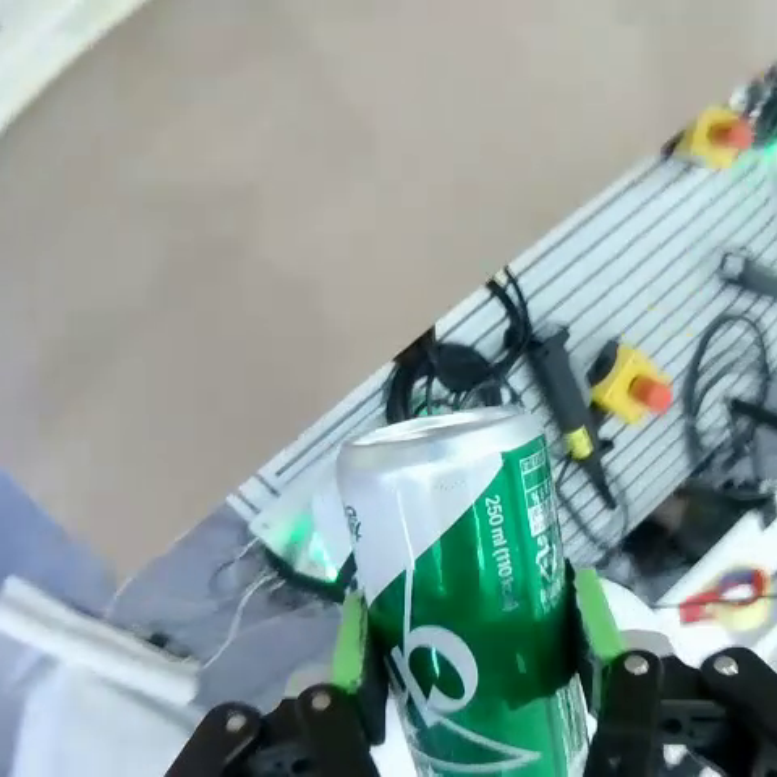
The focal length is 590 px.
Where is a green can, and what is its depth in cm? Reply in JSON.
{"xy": [447, 494], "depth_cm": 10.9}
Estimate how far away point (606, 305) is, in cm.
71.0
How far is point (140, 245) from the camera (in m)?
0.368
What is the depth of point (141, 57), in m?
0.320
